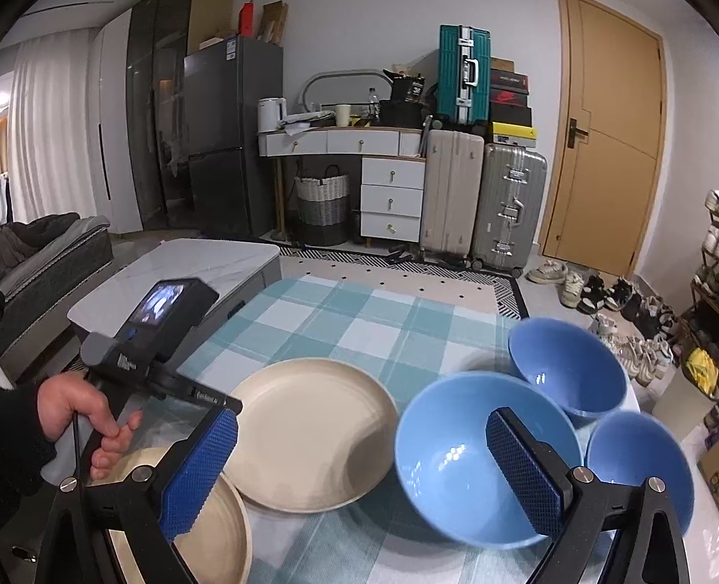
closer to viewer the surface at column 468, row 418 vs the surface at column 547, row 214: The surface at column 468, row 418.
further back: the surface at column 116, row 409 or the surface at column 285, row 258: The surface at column 285, row 258.
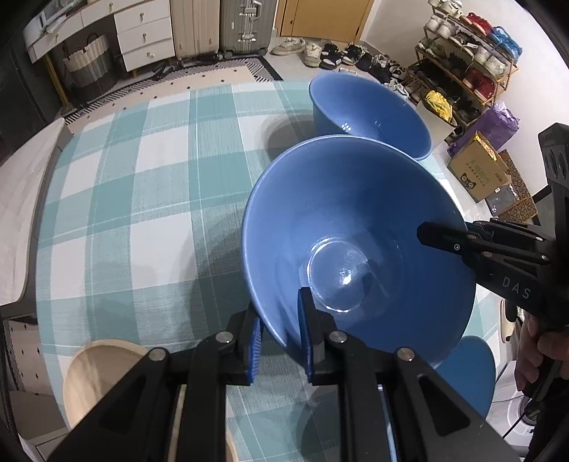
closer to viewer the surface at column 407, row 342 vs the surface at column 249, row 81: The surface at column 407, row 342.
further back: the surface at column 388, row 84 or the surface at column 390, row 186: The surface at column 388, row 84.
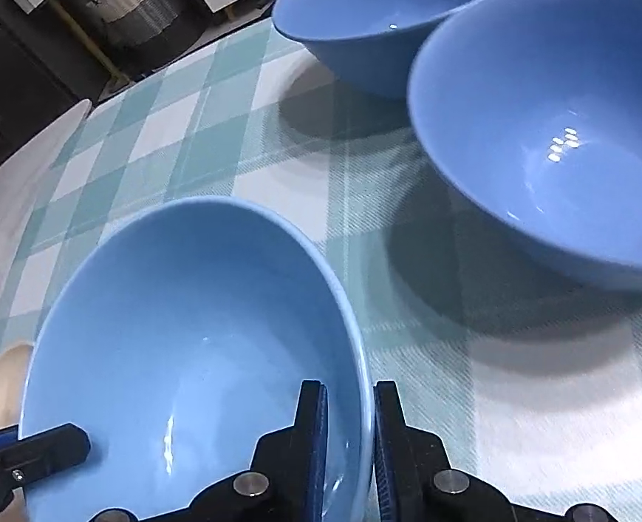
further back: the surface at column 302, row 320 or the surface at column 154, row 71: The surface at column 154, row 71.
